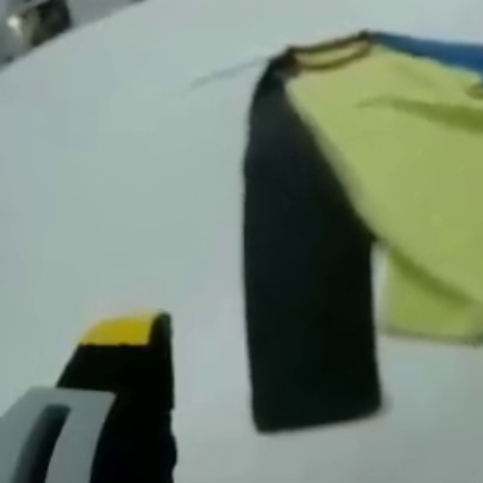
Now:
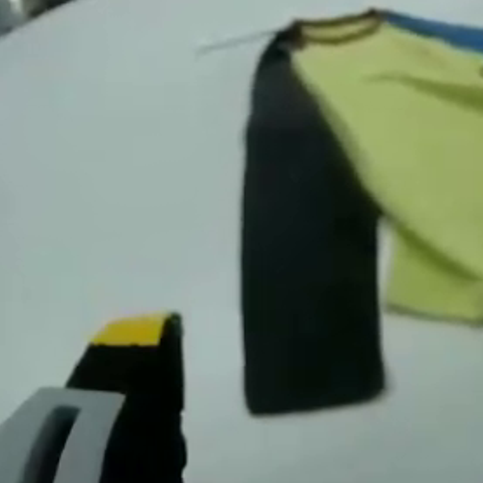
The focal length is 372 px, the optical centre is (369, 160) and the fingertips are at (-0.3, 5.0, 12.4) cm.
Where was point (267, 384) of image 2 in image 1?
[271, 402]
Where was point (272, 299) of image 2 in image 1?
[274, 322]
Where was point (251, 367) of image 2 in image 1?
[257, 386]
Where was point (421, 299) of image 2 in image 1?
[414, 320]
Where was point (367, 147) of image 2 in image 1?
[360, 173]
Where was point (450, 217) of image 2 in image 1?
[443, 240]
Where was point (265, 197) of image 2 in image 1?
[264, 226]
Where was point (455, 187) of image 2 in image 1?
[447, 210]
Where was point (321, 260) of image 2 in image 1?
[319, 285]
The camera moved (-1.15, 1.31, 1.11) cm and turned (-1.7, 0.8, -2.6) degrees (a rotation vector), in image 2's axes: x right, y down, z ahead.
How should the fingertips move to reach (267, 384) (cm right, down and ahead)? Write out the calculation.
Match in image 1: (271, 402)
Lens distortion: too large to triangulate
Depth ≈ 19.3 cm
Right of the camera ≈ -6.4 cm
Down from the camera ≈ 13.8 cm
From the fingertips = (right, down, depth) − fingertips = (-6.4, 13.8, 19.3) − (-0.3, 5.0, 12.4) = (-6.1, 8.8, 6.9) cm
Between the fingers? no
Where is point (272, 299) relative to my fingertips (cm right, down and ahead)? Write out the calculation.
Match in image 1: (274, 322)
Lens distortion: too large to triangulate
Depth ≈ 23.5 cm
Right of the camera ≈ -6.6 cm
Down from the camera ≈ 9.4 cm
From the fingertips = (right, down, depth) − fingertips = (-6.6, 9.4, 23.5) − (-0.3, 5.0, 12.4) = (-6.3, 4.4, 11.1) cm
Between the fingers? no
